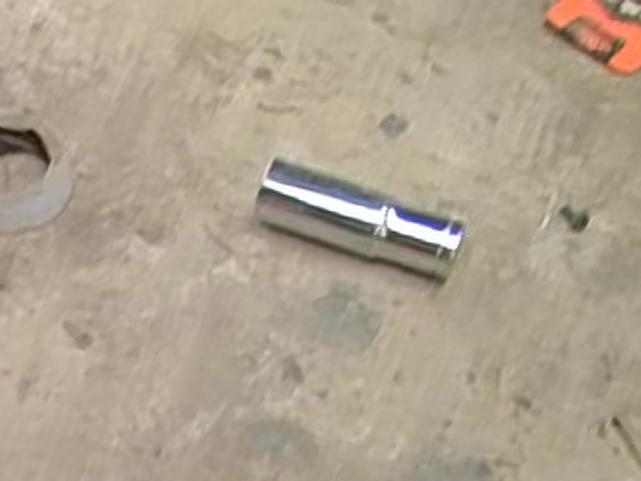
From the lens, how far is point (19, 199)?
1.428 ft

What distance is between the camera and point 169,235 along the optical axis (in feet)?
1.453

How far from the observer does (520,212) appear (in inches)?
18.20

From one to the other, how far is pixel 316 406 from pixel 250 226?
0.082m

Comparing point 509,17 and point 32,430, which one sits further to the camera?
point 509,17

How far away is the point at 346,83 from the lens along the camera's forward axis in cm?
50.3

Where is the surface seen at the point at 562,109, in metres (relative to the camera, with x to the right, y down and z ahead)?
(0.106, -0.057, 0.499)

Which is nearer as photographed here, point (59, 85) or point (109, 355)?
point (109, 355)

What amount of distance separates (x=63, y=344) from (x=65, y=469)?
2.03 inches

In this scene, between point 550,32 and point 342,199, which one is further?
point 550,32

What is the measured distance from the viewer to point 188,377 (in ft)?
1.318

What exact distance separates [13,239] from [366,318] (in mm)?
139

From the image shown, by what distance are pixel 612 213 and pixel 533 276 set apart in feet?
0.165

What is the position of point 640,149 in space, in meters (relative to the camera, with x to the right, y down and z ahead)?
(0.136, -0.039, 0.486)

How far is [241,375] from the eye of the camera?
0.405 m

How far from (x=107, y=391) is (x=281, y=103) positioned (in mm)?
159

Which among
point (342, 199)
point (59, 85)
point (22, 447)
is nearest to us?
point (22, 447)

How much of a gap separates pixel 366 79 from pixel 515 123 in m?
0.068

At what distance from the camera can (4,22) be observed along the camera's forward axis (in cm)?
50.7

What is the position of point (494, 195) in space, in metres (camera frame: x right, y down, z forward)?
(0.071, -0.018, 0.467)

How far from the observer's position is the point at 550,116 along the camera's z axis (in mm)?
496

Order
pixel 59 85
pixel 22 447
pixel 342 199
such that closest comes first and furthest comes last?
1. pixel 22 447
2. pixel 342 199
3. pixel 59 85

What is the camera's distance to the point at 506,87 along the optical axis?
0.505 meters
